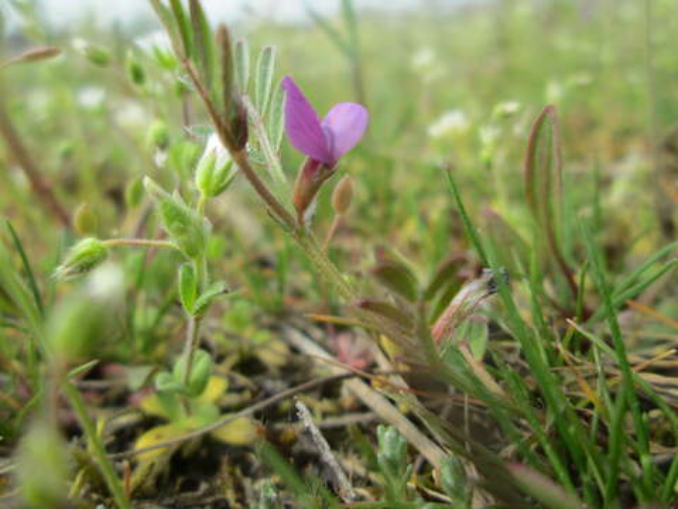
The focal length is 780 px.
Prompt: What's the z-distance of the flower bud at column 180, row 221 from the camera, in millimeters?
Response: About 79 millimetres from the camera.

Prompt: Now determine: the spot at column 277, row 373 or the dry stick on ground at column 236, row 416, which is farther from the camera?
Response: The spot at column 277, row 373 is the more distant one.

Prompt: I want to know how far the slender stem at column 239, row 153 is from the camera. (Unit: millimeters)
Response: The slender stem at column 239, row 153 sits about 74 millimetres away.

